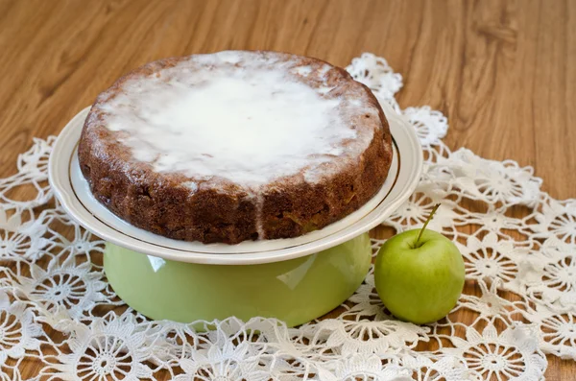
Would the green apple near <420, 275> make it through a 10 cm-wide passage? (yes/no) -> Yes.
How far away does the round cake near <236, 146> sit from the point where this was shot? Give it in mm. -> 887 mm.
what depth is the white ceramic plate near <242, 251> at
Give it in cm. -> 84.6 cm.
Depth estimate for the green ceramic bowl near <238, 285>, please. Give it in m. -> 0.888 m.
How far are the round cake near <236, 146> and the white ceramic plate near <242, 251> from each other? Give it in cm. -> 8.4 cm.
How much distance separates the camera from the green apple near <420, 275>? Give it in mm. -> 880 mm.
